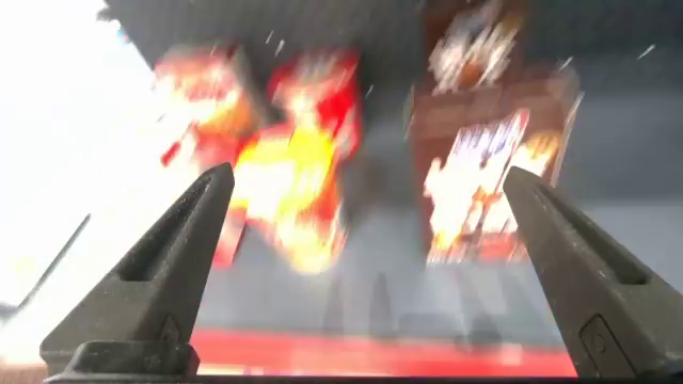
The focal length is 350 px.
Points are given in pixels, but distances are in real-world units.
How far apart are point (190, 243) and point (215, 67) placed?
1.098ft

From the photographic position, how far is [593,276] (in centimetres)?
6.9

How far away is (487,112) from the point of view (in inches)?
7.32

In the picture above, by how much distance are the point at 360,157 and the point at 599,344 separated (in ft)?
1.110

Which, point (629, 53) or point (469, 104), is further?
point (629, 53)

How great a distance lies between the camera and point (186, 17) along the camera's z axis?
0.366 metres

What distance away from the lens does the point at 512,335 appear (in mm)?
245

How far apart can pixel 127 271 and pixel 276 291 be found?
25.4 cm

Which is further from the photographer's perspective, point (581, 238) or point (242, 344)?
point (242, 344)

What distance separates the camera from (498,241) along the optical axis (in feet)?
0.823

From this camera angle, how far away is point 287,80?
13.93 inches

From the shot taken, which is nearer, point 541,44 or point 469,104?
point 469,104

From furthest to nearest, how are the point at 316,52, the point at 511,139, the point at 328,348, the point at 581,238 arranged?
the point at 316,52, the point at 328,348, the point at 511,139, the point at 581,238

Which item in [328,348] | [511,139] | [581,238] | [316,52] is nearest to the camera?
[581,238]

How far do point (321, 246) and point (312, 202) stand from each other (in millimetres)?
55

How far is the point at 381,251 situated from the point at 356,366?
0.098m

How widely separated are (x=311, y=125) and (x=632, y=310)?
0.304 m

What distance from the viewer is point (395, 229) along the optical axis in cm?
32.6

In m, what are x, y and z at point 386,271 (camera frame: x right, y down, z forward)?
(0.040, 0.066, 0.300)

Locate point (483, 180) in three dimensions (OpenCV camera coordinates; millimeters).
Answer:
(84, -8, 205)

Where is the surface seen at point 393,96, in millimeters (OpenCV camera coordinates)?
(62, -113, 405)

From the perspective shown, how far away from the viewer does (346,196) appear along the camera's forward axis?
0.367 metres

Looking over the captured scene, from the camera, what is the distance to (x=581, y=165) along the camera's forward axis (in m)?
0.331
